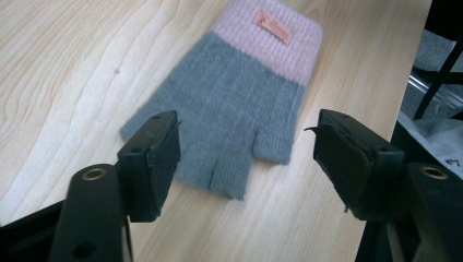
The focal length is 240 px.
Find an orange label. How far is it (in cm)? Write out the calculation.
Location: (265, 21)
Edges: (256, 14), (290, 38)
Size in pixels = sqrt((290 - 256)**2 + (38 - 14)**2) = 42 px
True size ~ 3.9 cm
Depth = focal length * true size / size in pixels = 240 * 3.9 / 42 = 22.3 cm
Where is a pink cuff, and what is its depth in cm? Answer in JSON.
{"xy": [288, 57], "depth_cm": 21.6}
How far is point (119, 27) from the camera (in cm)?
19.5
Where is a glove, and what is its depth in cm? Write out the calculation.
Location: (232, 88)
Edges: (188, 52), (292, 142)
Size in pixels = sqrt((292 - 188)**2 + (142 - 52)**2) = 138 px
True size ~ 11.2 cm
Depth = focal length * true size / size in pixels = 240 * 11.2 / 138 = 19.5 cm
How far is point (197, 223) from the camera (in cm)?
16.7
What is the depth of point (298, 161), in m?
0.196
